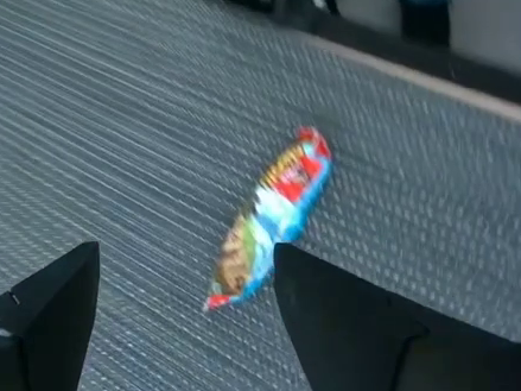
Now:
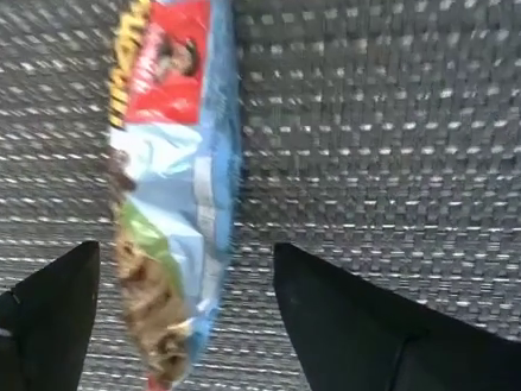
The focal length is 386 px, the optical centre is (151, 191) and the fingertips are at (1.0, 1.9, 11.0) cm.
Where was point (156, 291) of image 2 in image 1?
[238, 261]
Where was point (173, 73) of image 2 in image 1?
[298, 181]
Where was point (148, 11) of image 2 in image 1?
[301, 157]
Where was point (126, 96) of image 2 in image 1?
[275, 183]
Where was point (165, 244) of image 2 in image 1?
[254, 244]
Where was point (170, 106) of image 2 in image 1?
[289, 192]
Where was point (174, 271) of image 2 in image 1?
[252, 256]
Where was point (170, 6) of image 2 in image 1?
[310, 159]
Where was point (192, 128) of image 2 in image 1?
[292, 204]
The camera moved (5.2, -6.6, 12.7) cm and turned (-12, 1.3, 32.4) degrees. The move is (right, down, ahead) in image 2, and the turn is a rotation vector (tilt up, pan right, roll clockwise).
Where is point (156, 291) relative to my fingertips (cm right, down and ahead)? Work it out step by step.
In image 1: (238, 261)
Lens distortion: small
Corrected for the turn = (238, 261) rotated by (12, -1.3, -32.4) degrees = (231, 129)
Parallax in y = 129 - 291 = -162 px
Pixels from centre = 129 - 191 = -62 px
Depth = (focal length · move down - pixels from centre · move ahead) / parallax = (386 · (-6.6) - (-62) · 12.7) / (-162) = (-2547.6 - (-787.4)) / (-162) = -1760.2 / (-162) = 10.9 cm
Right of the camera = (x - centre x) · depth / focal length = (156 - 151) · 10.9 / 386 = 0.1 cm
Down from the camera = (y - centre y) · depth / focal length = (291 - 191) · 10.9 / 386 = 2.8 cm
From the fingertips = (right, down, depth) - fingertips = (0.1, 2.8, 10.9) - (1.0, 1.9, 11.0) = (-0.9, 0.9, -0.1) cm
Is that point where the fingertips would close? yes
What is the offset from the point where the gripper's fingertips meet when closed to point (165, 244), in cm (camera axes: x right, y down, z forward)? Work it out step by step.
In image 1: (254, 244)
Lens distortion: small
Corrected for the turn = (254, 244) rotated by (12, -1.3, -32.4) degrees = (236, 106)
Parallax in y = 106 - 244 = -138 px
Pixels from centre = 106 - 191 = -85 px
Depth = (focal length · move down - pixels from centre · move ahead) / parallax = (386 · (-6.6) - (-85) · 12.7) / (-138) = (-2547.6 - (-1079.5)) / (-138) = -1468.1 / (-138) = 10.6 cm
Right of the camera = (x - centre x) · depth / focal length = (165 - 151) · 10.6 / 386 = 0.4 cm
Down from the camera = (y - centre y) · depth / focal length = (244 - 191) · 10.6 / 386 = 1.5 cm
From the fingertips = (right, down, depth) - fingertips = (0.4, 1.5, 10.6) - (1.0, 1.9, 11.0) = (-0.6, -0.4, -0.4) cm
Is that point where the fingertips would close? yes
